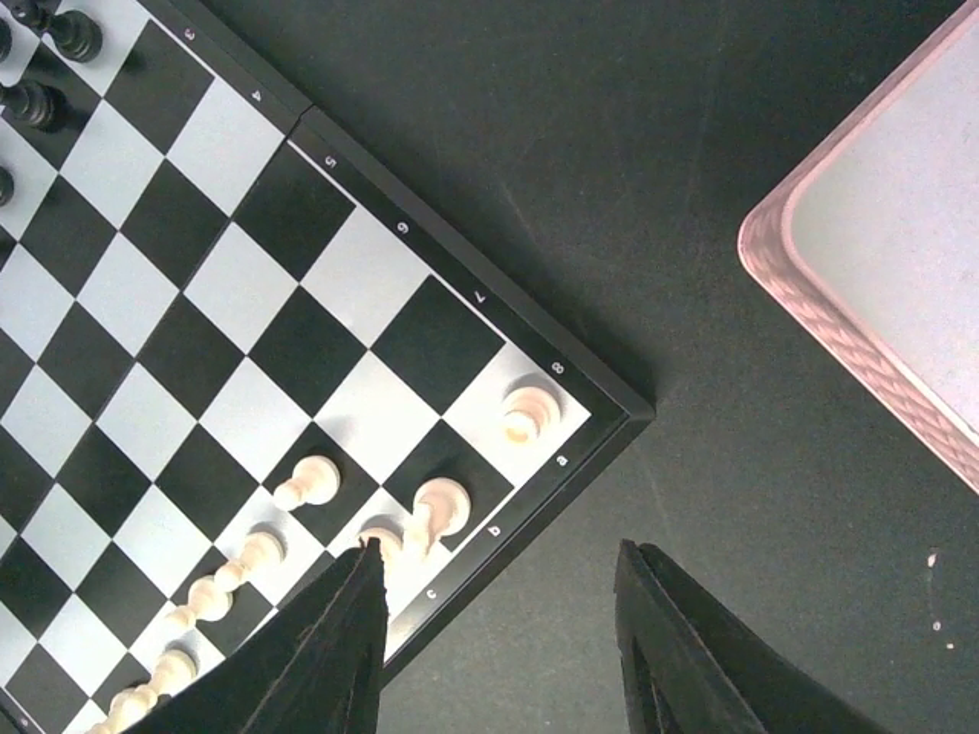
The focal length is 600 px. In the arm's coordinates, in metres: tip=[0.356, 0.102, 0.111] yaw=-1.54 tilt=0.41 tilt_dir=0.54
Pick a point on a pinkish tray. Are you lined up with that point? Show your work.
Pinkish tray: pixel (861, 243)
Going straight down, the gripper lands at: (558, 451)
Gap right in the image ≈ 0.084 m
Gap up in the image ≈ 0.060 m
Image right, in the arm's axes = (cos(yaw), sin(yaw)) = (cos(-1.54), sin(-1.54)) = (0.031, -1.000)
Image up, in the arm's axes = (-sin(yaw), cos(yaw)) = (1.000, 0.031)
Move = gap right × image right + gap up × image up = 0.084 × (0.031, -1.000) + 0.060 × (1.000, 0.031) = (0.063, -0.082) m
New position = tip + move = (0.356, 0.102) + (0.063, -0.082) = (0.419, 0.020) m
Distance to move = √(0.063² + (-0.082)²) = 0.103 m
Lined up (within 0.02 m)? 0.103 ≥ 0.02, so no
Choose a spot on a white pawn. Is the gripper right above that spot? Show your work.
White pawn: pixel (314, 482)
Going straight down, the gripper lands at: (558, 451)
Gap right in the image ≈ -0.077 m
Gap up in the image ≈ -0.012 m
Image right, in the arm's axes = (cos(yaw), sin(yaw)) = (cos(-1.54), sin(-1.54)) = (0.031, -1.000)
Image up, in the arm's axes = (-sin(yaw), cos(yaw)) = (1.000, 0.031)
Move = gap right × image right + gap up × image up = -0.077 × (0.031, -1.000) + (-0.012) × (1.000, 0.031) = (-0.014, 0.077) m
New position = tip + move = (0.356, 0.102) + (-0.014, 0.077) = (0.342, 0.179) m
Distance to move = √((-0.014)² + 0.077²) = 0.078 m
Lined up (within 0.02 m)? 0.078 ≥ 0.02, so no
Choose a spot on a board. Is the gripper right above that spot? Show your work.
Board: pixel (233, 302)
Going straight down, the gripper lands at: (558, 451)
Gap right in the image ≈ -0.109 m
Gap up in the image ≈ 0.046 m
Image right, in the arm's axes = (cos(yaw), sin(yaw)) = (cos(-1.54), sin(-1.54)) = (0.031, -1.000)
Image up, in the arm's axes = (-sin(yaw), cos(yaw)) = (1.000, 0.031)
Move = gap right × image right + gap up × image up = -0.109 × (0.031, -1.000) + 0.046 × (1.000, 0.031) = (0.043, 0.110) m
New position = tip + move = (0.356, 0.102) + (0.043, 0.110) = (0.399, 0.212) m
Distance to move = √(0.043² + 0.110²) = 0.118 m
Lined up (within 0.02 m)? 0.118 ≥ 0.02, so no
